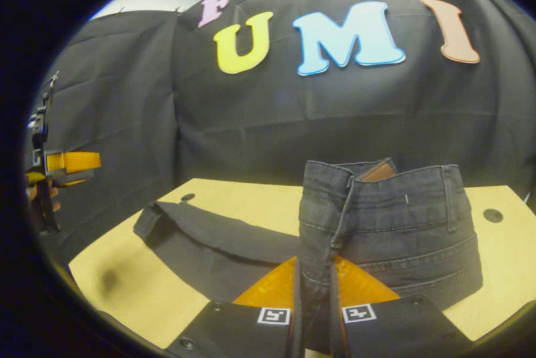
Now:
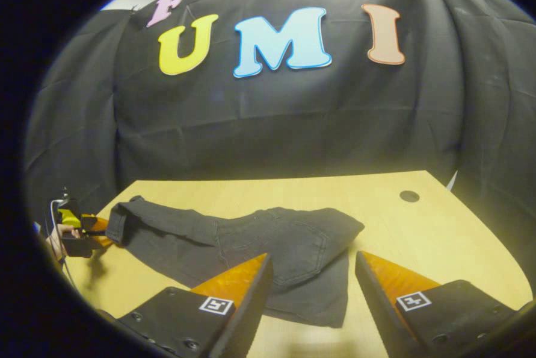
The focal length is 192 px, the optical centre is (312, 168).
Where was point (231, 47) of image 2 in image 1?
[293, 44]
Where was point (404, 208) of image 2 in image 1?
[487, 229]
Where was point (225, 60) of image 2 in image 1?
[288, 58]
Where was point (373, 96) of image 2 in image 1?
[453, 97]
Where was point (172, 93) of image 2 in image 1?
[234, 91]
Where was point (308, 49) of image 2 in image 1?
[377, 44]
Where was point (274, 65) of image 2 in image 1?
[342, 62]
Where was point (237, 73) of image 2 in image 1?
[302, 70]
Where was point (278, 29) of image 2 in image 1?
[340, 24]
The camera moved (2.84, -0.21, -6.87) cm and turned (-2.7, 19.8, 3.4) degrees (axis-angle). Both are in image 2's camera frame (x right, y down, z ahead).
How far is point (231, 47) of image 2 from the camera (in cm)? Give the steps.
Same point in image 1: (293, 44)
Lens distortion: too large to triangulate
Estimated depth: about 52.5 cm
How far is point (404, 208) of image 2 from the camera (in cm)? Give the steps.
Same point in image 1: (487, 229)
Lens distortion: too large to triangulate
Estimated depth: about 39.9 cm
